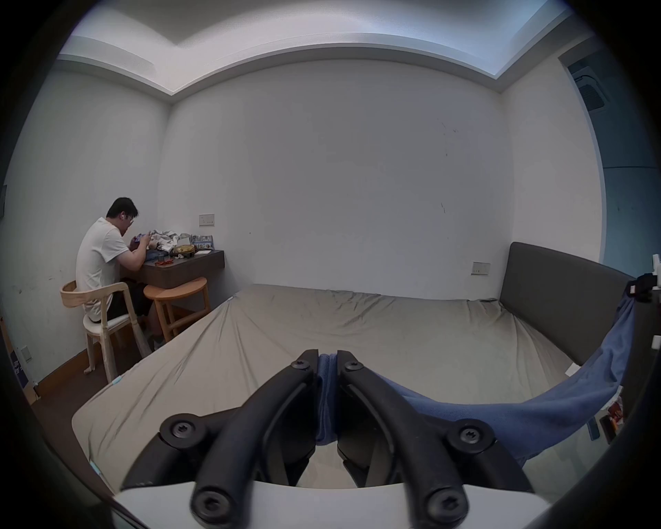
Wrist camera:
Depth check: is the spot at pixel (243, 216) in front of the spot at pixel (345, 136) from the camera's point of view? (Y/N)
Answer: N
Let me check the distance from the spot at pixel (345, 136) to the spot at pixel (453, 202).
Answer: They're about 0.86 m apart.
Is the spot at pixel (261, 209) less than 0.6 m from the camera? (Y/N)
Answer: N
Estimate the camera's range to the spot at pixel (288, 238).
Answer: Around 1.34 m.
What is the depth value of the spot at pixel (317, 242)?
Answer: Roughly 1.32 m.
Measure the straight-line distance from the spot at pixel (261, 209) to the spot at pixel (243, 216).
Answer: 0.16 m or so.
Tell me the distance from the viewpoint to the spot at pixel (453, 202).
Answer: Roughly 1.14 m.
